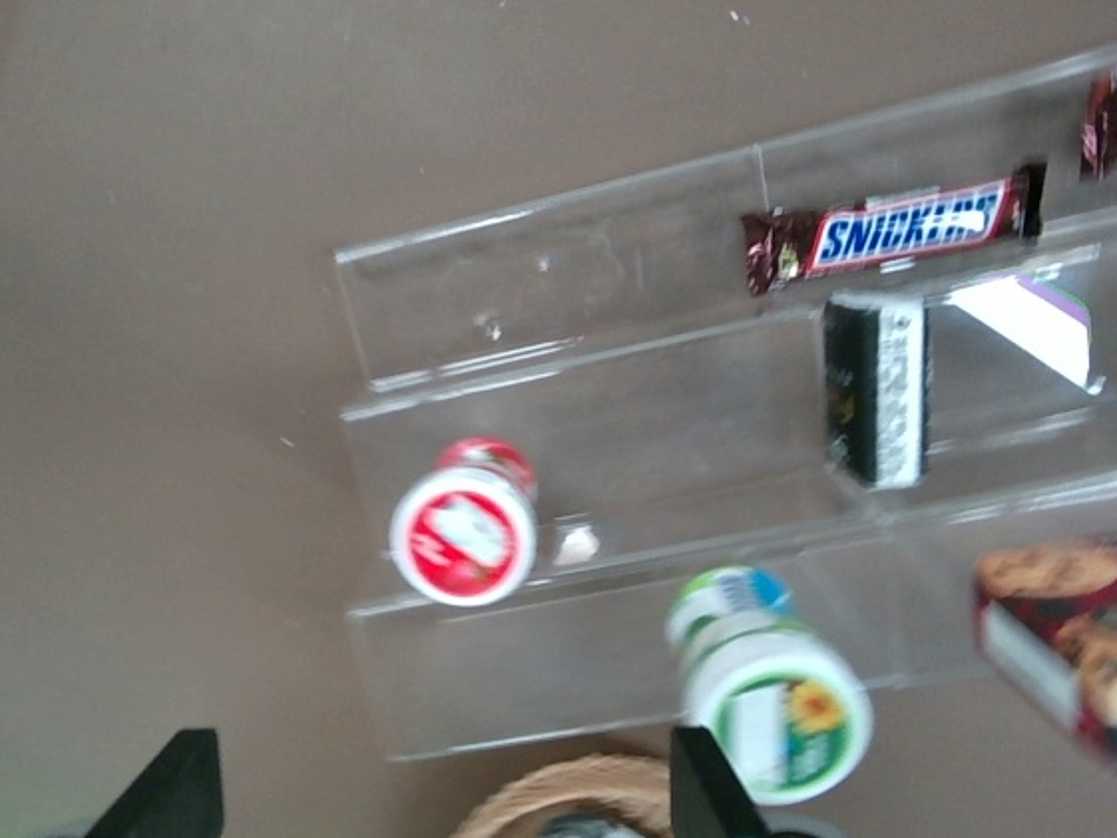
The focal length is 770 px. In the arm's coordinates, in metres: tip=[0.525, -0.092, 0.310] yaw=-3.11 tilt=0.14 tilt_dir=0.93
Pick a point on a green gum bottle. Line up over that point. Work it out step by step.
Green gum bottle: pixel (773, 689)
Going straight down, the gripper lands at: (506, 518)
Gap right in the picture ≈ 0.089 m
Gap up in the picture ≈ -0.038 m
Picture right, in the arm's axes = (cos(yaw), sin(yaw)) = (cos(-3.11), sin(-3.11)) = (-1.000, -0.032)
Picture up, in the arm's axes = (-sin(yaw), cos(yaw)) = (0.032, -1.000)
Move = gap right × picture right + gap up × picture up = 0.089 × (-1.000, -0.032) + (-0.038) × (0.032, -1.000) = (-0.090, 0.035) m
Goal = tip + move = (0.525, -0.092) + (-0.090, 0.035) = (0.435, -0.057) m
Distance to move = √((-0.090)² + 0.035²) = 0.097 m
Already lined up (within 0.02 m)? 0.097 ≥ 0.02, so no
